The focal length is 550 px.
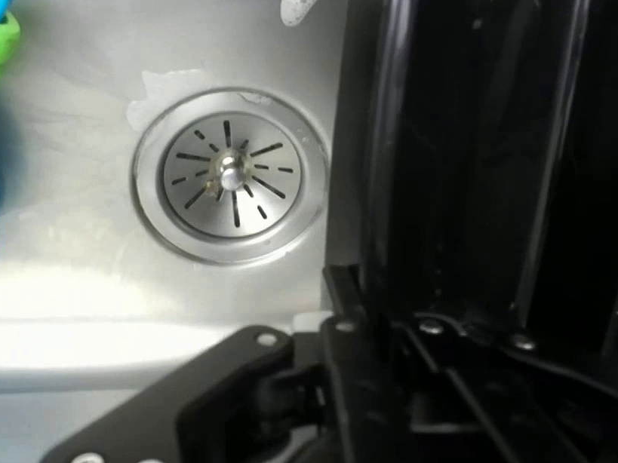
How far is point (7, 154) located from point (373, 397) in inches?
10.43

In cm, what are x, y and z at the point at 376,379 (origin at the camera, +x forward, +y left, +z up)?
(10.1, -1.2, -2.7)

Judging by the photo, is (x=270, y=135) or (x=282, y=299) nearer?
(x=270, y=135)

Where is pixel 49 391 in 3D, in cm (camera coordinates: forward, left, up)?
(35.0, 17.0, -10.6)

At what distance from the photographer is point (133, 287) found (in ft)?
1.137

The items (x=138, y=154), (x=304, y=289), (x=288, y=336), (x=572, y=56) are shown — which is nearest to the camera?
(x=288, y=336)

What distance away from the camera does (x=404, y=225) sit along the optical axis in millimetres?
201

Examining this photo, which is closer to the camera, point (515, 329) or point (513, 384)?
point (513, 384)

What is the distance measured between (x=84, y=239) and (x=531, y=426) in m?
0.287

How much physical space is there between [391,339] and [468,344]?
2.0 cm

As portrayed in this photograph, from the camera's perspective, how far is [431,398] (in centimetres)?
11.4

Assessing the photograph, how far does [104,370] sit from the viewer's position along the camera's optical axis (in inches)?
14.21

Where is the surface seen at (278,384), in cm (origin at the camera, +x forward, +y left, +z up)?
(11.7, 0.7, -3.3)

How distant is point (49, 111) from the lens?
27.5 centimetres

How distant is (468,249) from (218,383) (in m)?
0.130

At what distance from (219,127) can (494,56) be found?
5.96 inches

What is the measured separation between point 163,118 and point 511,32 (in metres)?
0.173

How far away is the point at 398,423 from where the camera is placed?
0.293ft

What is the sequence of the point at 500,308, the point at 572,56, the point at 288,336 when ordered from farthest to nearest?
the point at 500,308 → the point at 572,56 → the point at 288,336

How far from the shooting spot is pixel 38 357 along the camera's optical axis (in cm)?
35.6

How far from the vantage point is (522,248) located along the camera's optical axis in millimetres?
208

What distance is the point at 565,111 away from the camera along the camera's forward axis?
7.72 inches
